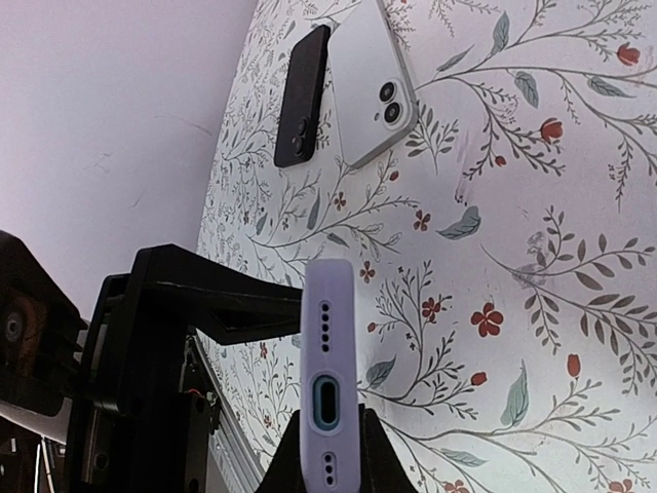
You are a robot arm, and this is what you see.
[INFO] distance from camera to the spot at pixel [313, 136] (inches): 11.8
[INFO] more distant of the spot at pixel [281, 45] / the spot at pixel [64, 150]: spot at pixel [64, 150]
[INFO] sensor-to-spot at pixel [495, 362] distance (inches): 5.7
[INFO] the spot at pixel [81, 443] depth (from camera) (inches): 3.6
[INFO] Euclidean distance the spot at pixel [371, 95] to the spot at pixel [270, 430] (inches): 12.8
